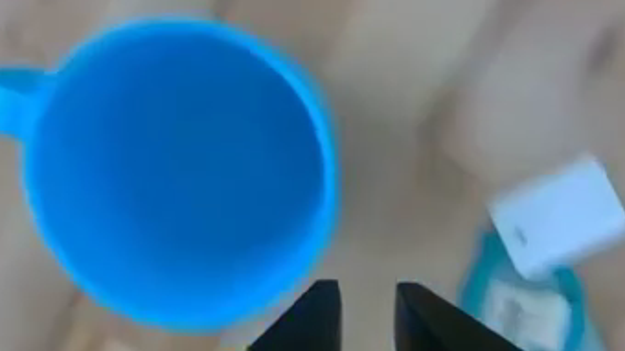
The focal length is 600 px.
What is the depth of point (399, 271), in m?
0.28
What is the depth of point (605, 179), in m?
0.26
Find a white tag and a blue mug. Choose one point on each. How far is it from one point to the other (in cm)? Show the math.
White tag: pixel (557, 215), depth ≈ 26.8 cm
Blue mug: pixel (181, 168), depth ≈ 26.7 cm
Difference in the image plane ≈ 17.1 cm
Depth difference = 26.8 - 26.7 = 0.1 cm
Straight-line distance = √(difference in the image plane² + depth difference²) = √(17.1² + 0.1²) = 17.1 cm
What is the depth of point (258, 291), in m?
0.20
